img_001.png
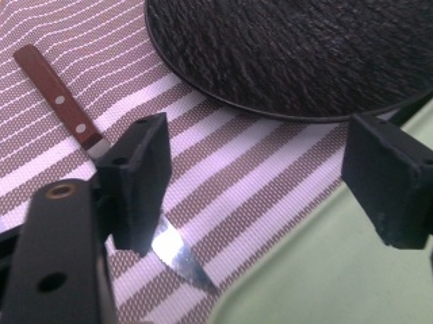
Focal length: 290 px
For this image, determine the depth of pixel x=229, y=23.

Close to 20.1cm.

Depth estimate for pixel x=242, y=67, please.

Roughly 17.9cm.

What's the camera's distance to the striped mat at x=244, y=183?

About 16.0cm.

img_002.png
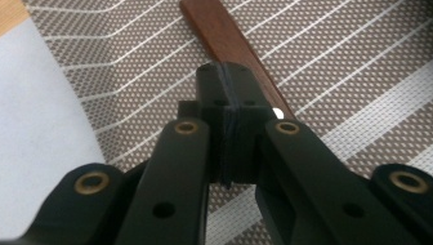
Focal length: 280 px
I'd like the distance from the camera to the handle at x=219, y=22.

It's roughly 10.5cm from the lens.

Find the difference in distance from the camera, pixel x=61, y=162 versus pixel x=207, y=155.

I'd say 4.4cm.

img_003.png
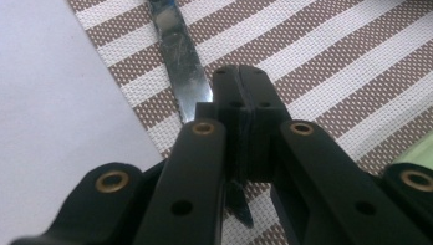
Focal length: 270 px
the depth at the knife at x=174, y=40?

11.9cm from the camera.

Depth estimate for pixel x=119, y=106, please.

Roughly 11.2cm from the viewpoint.

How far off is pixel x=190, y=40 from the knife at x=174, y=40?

Approximately 0.7cm.

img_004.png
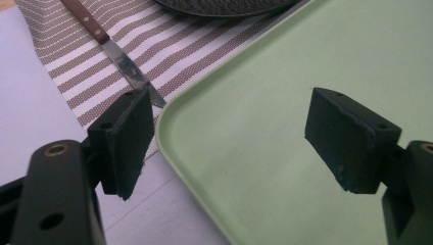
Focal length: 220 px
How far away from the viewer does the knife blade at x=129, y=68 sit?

20.7cm from the camera.

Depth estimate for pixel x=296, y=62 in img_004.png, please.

The depth is 19.2cm.

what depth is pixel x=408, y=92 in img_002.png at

That's 10.4cm.

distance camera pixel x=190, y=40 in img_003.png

Estimated at 11.9cm.

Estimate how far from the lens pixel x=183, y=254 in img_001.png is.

Roughly 14.7cm from the viewpoint.

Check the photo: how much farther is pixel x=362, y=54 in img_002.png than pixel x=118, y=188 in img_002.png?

Depth difference is 4.6cm.

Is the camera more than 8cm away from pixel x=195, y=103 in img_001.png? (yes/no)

Yes

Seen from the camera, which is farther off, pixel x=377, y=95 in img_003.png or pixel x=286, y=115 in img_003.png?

Pixel x=377, y=95 in img_003.png sits farther back.

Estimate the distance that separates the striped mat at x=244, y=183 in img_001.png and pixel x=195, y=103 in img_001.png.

I'd say 6.3cm.

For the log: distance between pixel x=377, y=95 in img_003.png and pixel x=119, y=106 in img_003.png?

Approximately 10.9cm.

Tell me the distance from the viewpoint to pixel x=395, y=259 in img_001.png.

About 13.2cm from the camera.

